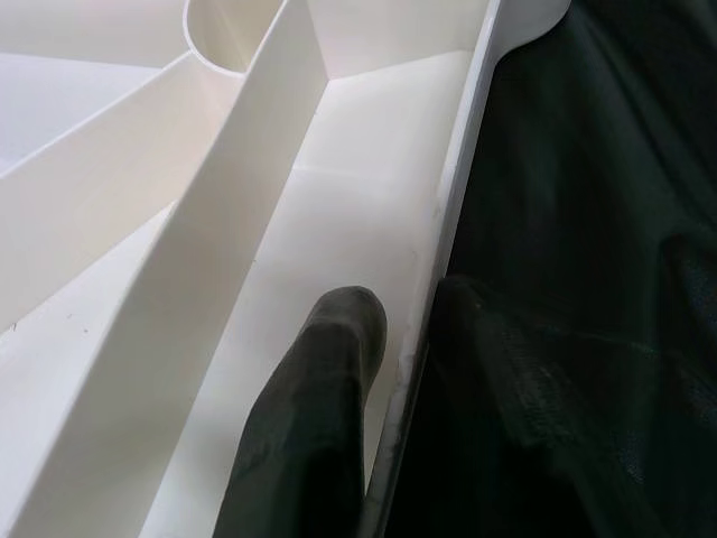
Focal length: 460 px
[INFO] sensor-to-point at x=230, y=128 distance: 0.14 metres.
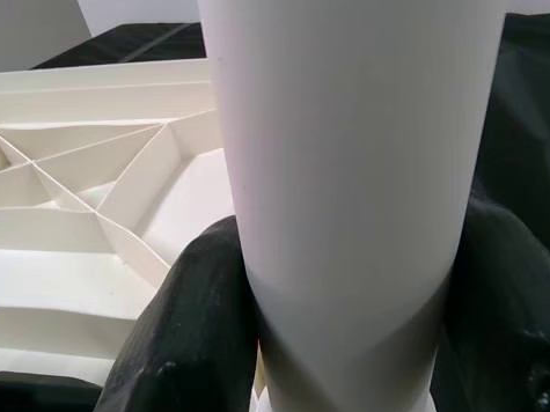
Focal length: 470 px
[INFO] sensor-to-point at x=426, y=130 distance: 0.05 metres.
